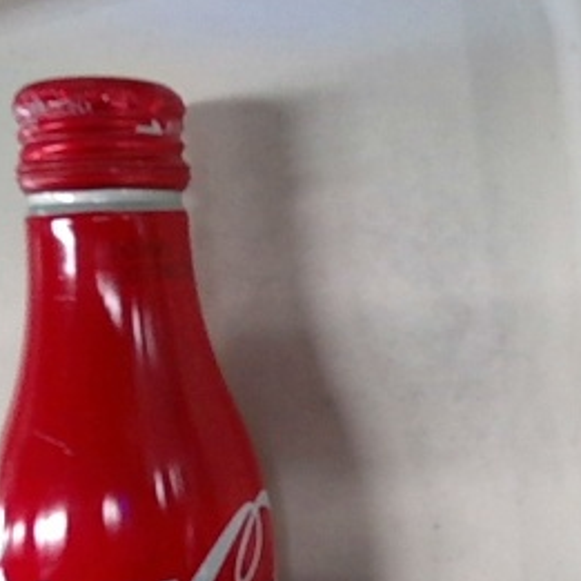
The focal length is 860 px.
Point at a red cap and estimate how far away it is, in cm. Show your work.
Location: (90, 130)
Opposite edges: (18, 134), (181, 134)
Span in pixels = 181 − 18 = 163 px
Real span ≈ 2.7 cm
Distance = focal length × real span ÷ span in pixels = 860 × 2.7 ÷ 163 = 14.2 cm
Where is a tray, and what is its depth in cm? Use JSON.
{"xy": [383, 41], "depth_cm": 16.0}
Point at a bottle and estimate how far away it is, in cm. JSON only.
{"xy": [130, 568], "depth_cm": 13.6}
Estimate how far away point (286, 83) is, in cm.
16.7
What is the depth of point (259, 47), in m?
0.168
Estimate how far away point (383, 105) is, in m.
0.162
